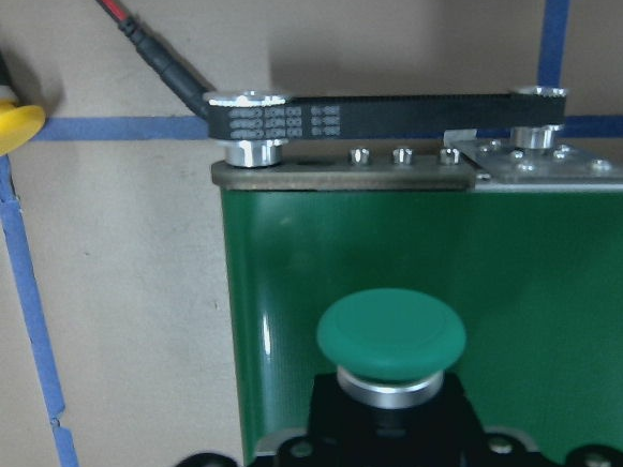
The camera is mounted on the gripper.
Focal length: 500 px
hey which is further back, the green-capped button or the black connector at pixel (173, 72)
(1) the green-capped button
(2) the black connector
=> 2
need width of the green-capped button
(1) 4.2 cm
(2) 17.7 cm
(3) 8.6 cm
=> 1
